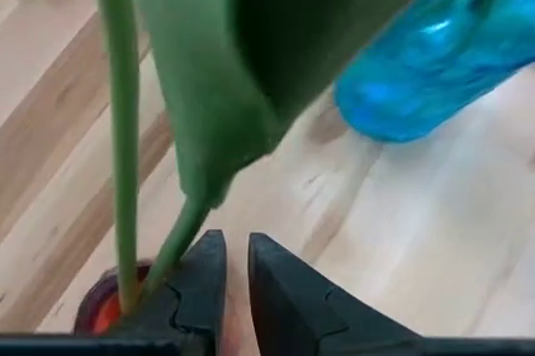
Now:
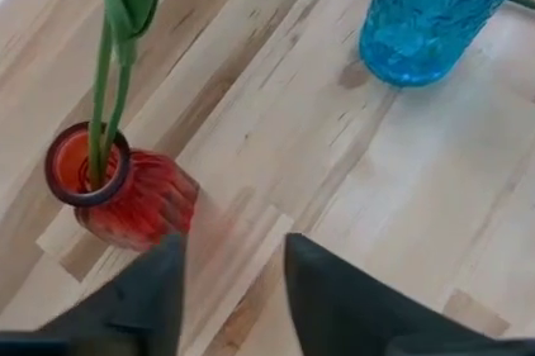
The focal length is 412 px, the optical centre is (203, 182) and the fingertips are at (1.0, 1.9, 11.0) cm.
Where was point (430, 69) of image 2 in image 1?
[421, 127]
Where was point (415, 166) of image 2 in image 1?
[399, 241]
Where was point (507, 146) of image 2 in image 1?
[503, 218]
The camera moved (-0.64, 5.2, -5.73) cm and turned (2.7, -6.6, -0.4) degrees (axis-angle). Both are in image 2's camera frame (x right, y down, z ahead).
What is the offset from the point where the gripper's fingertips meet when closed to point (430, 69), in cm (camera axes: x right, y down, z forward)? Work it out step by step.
Match in image 1: (421, 127)
Lens distortion: small
Without the rotation = (421, 127) rotated by (-2.7, 6.6, 0.4) degrees = (485, 145)
Parallax in y = 145 − 69 = 76 px
Pixels from centre = 145 − 182 = -37 px
Depth = (focal length × move down − pixels from centre × move ahead) / parallax = (412 × 5.2 − (-37) × (-5.73)) / 76 = (2142.4 − 212.01) / 76 = 1930.39 / 76 = 25.4 cm
Right of the camera ≈ 14.2 cm
Down from the camera ≈ -7.1 cm
From the fingertips = (right, down, depth) − fingertips = (14.2, -7.1, 25.4) − (1.0, 1.9, 11.0) = (13.2, -9.0, 14.4) cm
Between the fingers? no
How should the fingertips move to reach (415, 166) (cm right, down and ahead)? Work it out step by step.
Match in image 1: (399, 241)
Lens distortion: small
Without the rotation = (399, 241) rotated by (-2.7, 6.6, 0.4) degrees = (462, 267)
Parallax in y = 267 − 166 = 101 px
Pixels from centre = 267 − 182 = 85 px
Depth = (focal length × move down − pixels from centre × move ahead) / parallax = (412 × 5.2 − 85 × (-5.73)) / 101 = (2142.4 − (-487.05)) / 101 = 2629.45 / 101 = 26.0 cm
Right of the camera = (x − centre x) × depth / focal length = (415 − 203) × 26.0 / 412 = 13.4 cm
Down from the camera = (y − centre y) × depth / focal length = (166 − 182) × 26.0 / 412 = -1.0 cm
From the fingertips = (right, down, depth) − fingertips = (13.4, -1.0, 26.0) − (1.0, 1.9, 11.0) = (12.4, -2.9, 15.0) cm
Between the fingers? no
